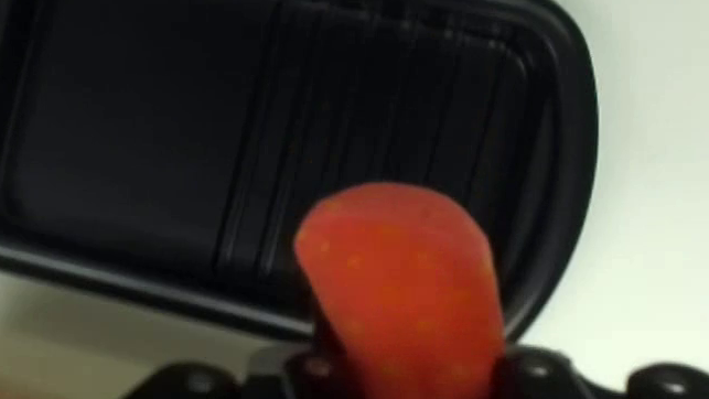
How far away does the spot at (477,255) sit from the point where this was shot? (Unit: cm)

14.6 cm

How far away does the spot at (390,265) sit from the point where this was shot? (Unit: cm)

14.0 cm

How far away does the spot at (288,99) sit from the point where this was shot? (Unit: cm)

33.7 cm

